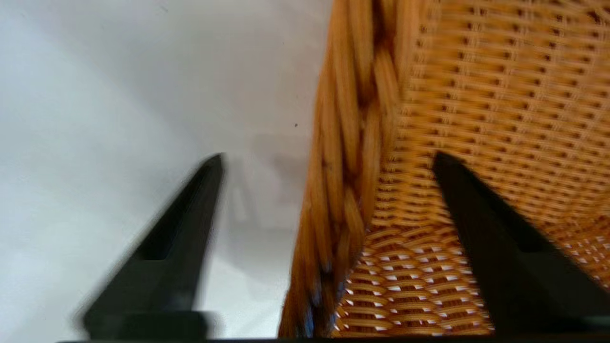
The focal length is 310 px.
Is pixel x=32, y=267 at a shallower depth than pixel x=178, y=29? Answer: No.
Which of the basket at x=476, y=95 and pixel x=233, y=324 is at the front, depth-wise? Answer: The basket at x=476, y=95.
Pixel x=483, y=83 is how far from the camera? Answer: Approx. 5.9 inches.
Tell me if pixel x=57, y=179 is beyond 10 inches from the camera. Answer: No.
